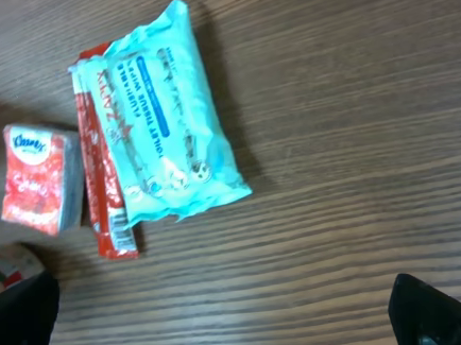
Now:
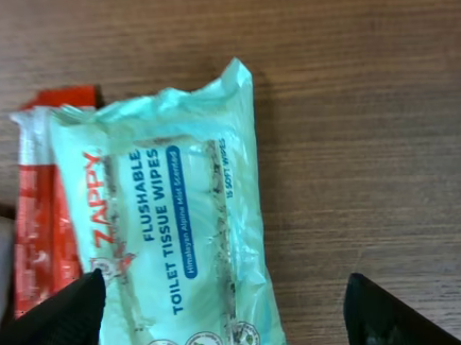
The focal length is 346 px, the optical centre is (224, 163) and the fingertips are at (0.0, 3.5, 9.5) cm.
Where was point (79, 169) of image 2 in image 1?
[95, 82]
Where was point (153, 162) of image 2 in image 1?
[130, 68]
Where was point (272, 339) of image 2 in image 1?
[224, 172]
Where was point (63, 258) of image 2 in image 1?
[98, 135]
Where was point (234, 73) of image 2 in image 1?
[173, 6]
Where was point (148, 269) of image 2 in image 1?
[140, 133]
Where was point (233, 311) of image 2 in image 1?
[191, 153]
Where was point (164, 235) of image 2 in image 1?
[146, 112]
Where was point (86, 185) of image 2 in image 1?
[99, 89]
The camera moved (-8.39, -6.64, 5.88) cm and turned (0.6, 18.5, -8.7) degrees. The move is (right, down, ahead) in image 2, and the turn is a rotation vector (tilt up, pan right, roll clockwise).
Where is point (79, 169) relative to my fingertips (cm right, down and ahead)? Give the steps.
In image 1: (95, 82)
Lens distortion: small
Corrected for the turn = (95, 82) rotated by (-0.6, -18.5, 8.7) degrees = (-37, 39)
Parallax in y = 39 − 169 = -130 px
Pixels from centre = 39 − 163 = -124 px
Depth = (focal length × move down − pixels from centre × move ahead) / parallax = (346 × (-6.64) − (-124) × 5.88) / (-130) = (-2297.44 − (-729.12)) / (-130) = -1568.32 / (-130) = 12.1 cm
Right of the camera = (x − centre x) × depth / focal length = (79 − 224) × 12.1 / 346 = -5.1 cm
Down from the camera = (y − centre y) × depth / focal length = (169 − 163) × 12.1 / 346 = 0.2 cm
Offset = (right, down, depth) − fingertips = (-5.1, 0.2, 12.1) − (0.0, 3.5, 9.5) = (-5.1, -3.3, 2.6) cm
If I closed now, would that point be between the fingertips? no
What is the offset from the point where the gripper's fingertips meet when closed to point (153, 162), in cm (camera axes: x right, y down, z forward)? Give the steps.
In image 1: (130, 68)
Lens distortion: small
Corrected for the turn = (130, 68) rotated by (-0.6, -18.5, 8.7) degrees = (13, 34)
Parallax in x = 13 − 153 = -140 px
Pixels from centre = 13 − 224 = -211 px
Depth = (focal length × move right − pixels from centre × move ahead) / parallax = (346 × (-8.39) − (-211) × 5.88) / (-140) = (-2902.94 − (-1240.68)) / (-140) = -1662.26 / (-140) = 11.9 cm
Right of the camera = (x − centre x) × depth / focal length = (153 − 224) × 11.9 / 346 = -2.4 cm
Down from the camera = (y − centre y) × depth / focal length = (162 − 163) × 11.9 / 346 = 0.0 cm
Offset = (right, down, depth) − fingertips = (-2.4, 0.0, 11.9) − (0.0, 3.5, 9.5) = (-2.4, -3.5, 2.4) cm
If I closed now, would that point be between the fingertips? no
